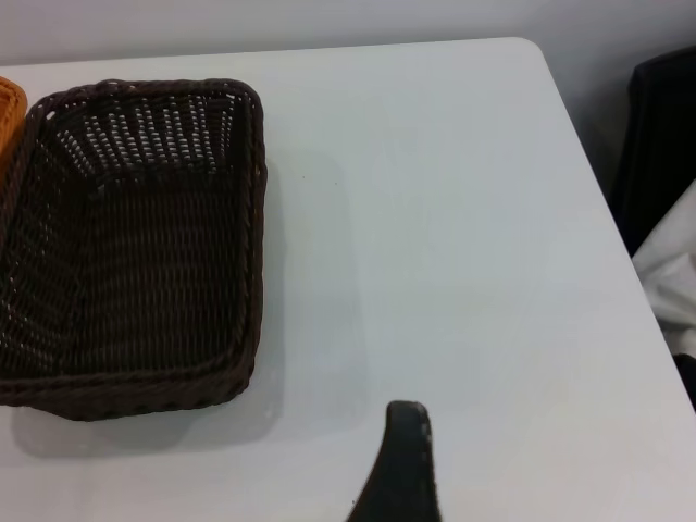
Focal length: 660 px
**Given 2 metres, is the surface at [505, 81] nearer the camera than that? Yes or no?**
Yes.

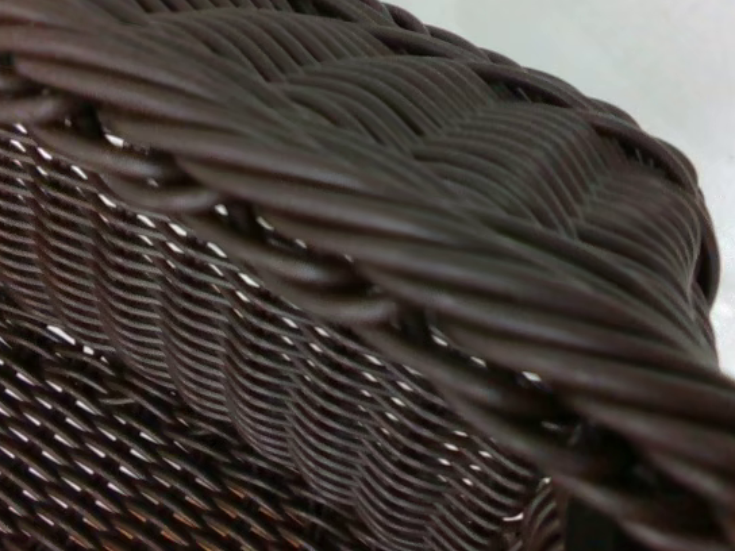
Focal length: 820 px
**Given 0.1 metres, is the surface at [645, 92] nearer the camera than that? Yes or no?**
No.

